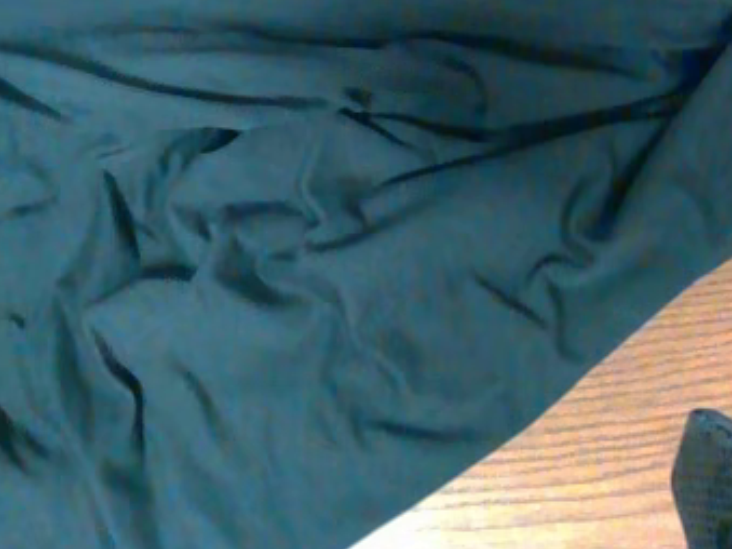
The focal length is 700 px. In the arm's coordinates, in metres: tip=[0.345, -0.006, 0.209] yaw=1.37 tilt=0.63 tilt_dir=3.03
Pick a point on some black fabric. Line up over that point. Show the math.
Black fabric: pixel (253, 219)
Going straight down, the gripper lands at: (361, 380)
Offset right in the image ≈ -0.049 m
Offset up in the image ≈ 0.072 m
Image right, in the arm's axes = (cos(yaw), sin(yaw)) = (cos(1.37), sin(1.37)) = (0.199, 0.980)
Image up, in the arm's axes = (-sin(yaw), cos(yaw)) = (-0.980, 0.199)
Move = offset right · image right + offset up · image up = -0.049 · (0.199, 0.980) + 0.072 · (-0.980, 0.199) = (-0.080, -0.034) m
Goal = tip + move = (0.345, -0.006) + (-0.080, -0.034) = (0.265, -0.040) m
Distance to move = √((-0.080)² + (-0.034)²) = 0.087 m
Lined up before the move (within 0.02 m)? 0.087 ≥ 0.02, so no
